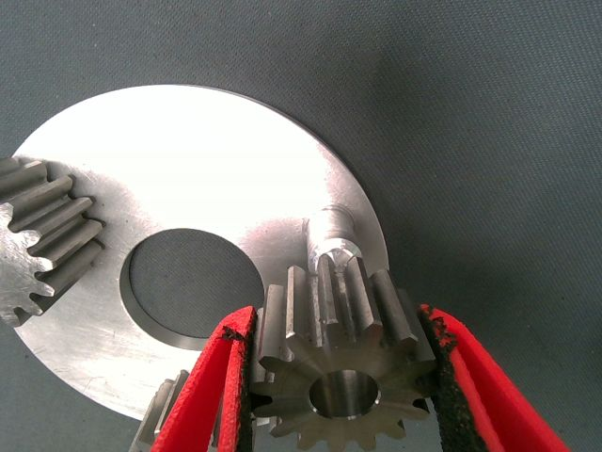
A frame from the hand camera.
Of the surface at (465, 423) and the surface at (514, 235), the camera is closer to the surface at (465, 423).
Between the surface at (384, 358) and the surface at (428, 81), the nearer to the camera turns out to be the surface at (384, 358).
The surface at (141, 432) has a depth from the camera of 12.2 centimetres.
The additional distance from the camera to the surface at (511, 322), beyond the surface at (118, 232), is 2.8 centimetres.
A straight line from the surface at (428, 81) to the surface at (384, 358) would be 8.3 centimetres long.
